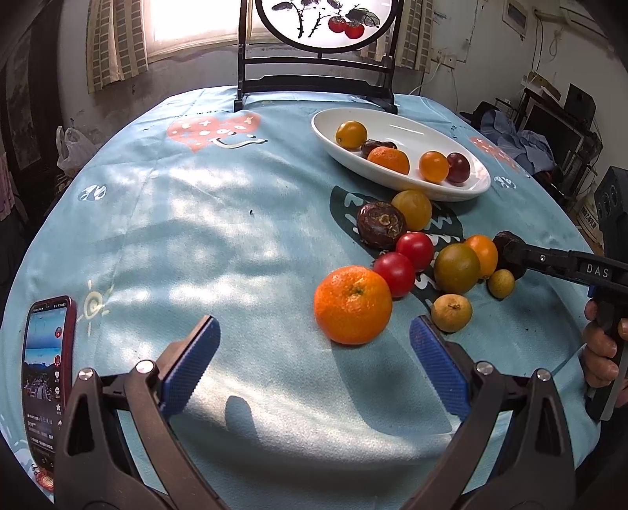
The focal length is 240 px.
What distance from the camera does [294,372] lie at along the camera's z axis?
0.123 m

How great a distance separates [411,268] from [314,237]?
80 mm

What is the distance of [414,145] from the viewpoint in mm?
344

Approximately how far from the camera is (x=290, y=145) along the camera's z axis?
29.9 cm

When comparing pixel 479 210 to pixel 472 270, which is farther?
pixel 479 210

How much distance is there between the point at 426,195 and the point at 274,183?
0.153 m

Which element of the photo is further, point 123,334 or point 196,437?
point 123,334

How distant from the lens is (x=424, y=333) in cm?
9.7

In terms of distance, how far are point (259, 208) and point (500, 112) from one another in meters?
1.366

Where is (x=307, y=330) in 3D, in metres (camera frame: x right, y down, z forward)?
(-0.004, 0.051, 0.143)

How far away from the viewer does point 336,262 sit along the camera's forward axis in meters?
0.180

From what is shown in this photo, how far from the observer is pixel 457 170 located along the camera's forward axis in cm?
25.2

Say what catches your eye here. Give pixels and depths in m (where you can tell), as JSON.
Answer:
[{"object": "dark wrinkled fruit", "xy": [381, 224], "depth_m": 0.186}, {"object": "phone", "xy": [47, 377]}, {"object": "white oval dish", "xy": [397, 130], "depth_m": 0.364}, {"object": "dark wooden stand", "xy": [314, 84], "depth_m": 0.460}]

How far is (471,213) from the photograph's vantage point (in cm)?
24.4

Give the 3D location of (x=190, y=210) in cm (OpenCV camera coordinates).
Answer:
(-11.4, -3.5, 20.1)

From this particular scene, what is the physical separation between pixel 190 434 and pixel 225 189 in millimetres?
211

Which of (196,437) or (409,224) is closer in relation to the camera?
(196,437)

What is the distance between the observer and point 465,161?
250mm
